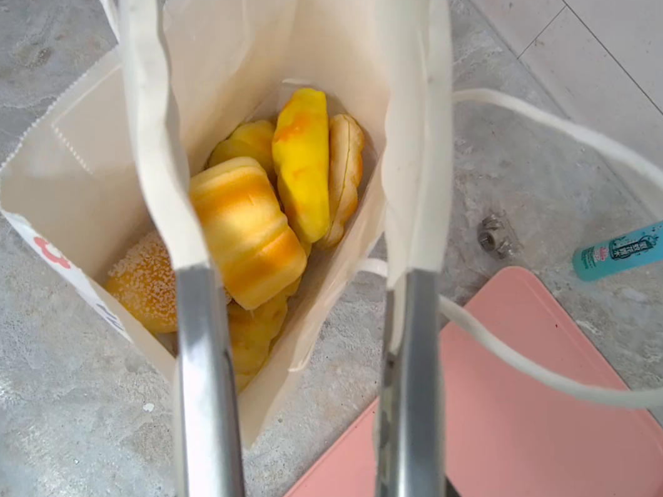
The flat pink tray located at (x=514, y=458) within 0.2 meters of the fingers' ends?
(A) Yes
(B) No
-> (B)
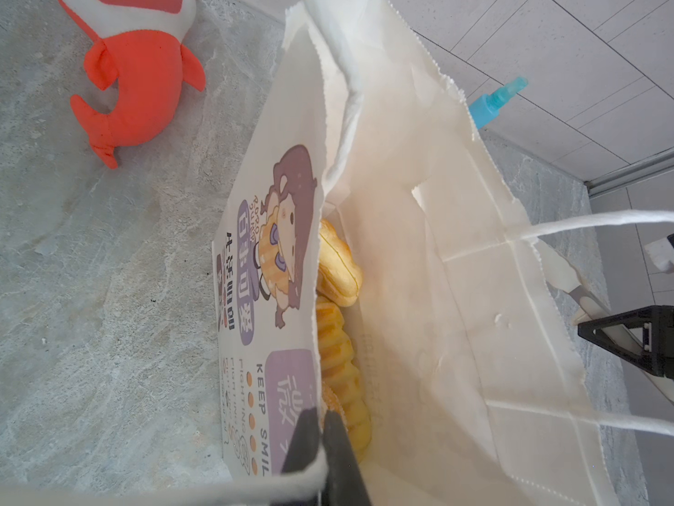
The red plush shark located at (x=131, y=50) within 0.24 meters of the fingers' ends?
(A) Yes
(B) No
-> (B)
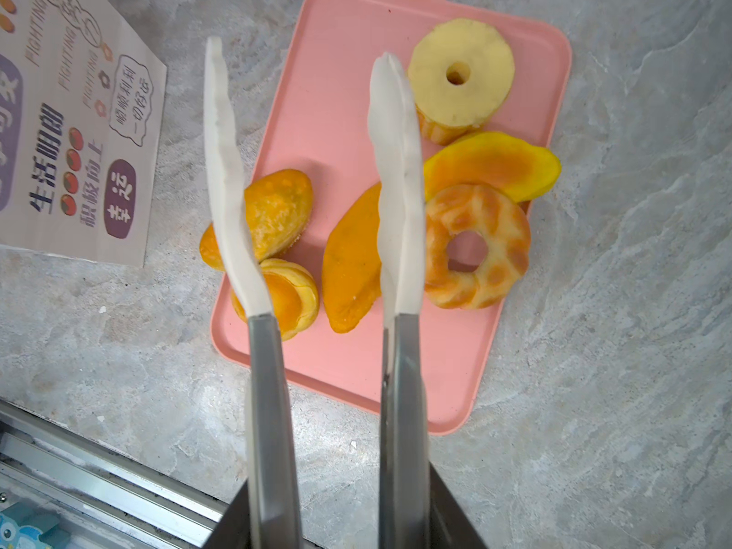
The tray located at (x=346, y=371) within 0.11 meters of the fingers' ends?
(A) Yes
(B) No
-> (B)
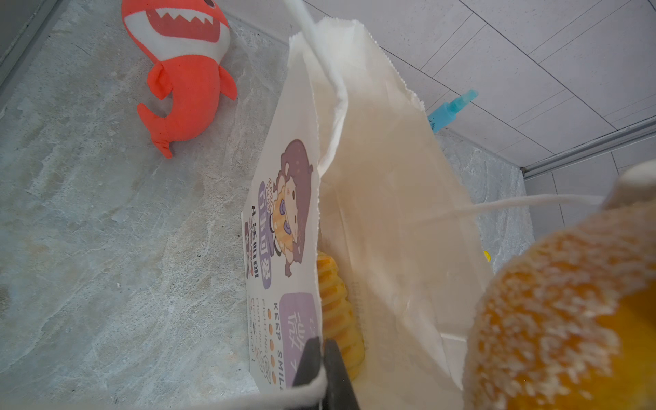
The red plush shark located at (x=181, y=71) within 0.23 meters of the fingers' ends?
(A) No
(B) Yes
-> (A)
